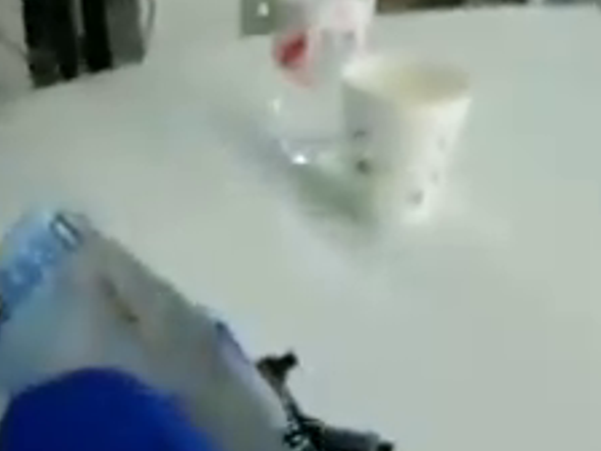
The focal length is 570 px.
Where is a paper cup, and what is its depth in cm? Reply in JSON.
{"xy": [406, 106], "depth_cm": 26.2}
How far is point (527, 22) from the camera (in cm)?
73.0
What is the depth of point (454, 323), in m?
0.259
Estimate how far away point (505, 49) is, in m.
0.609
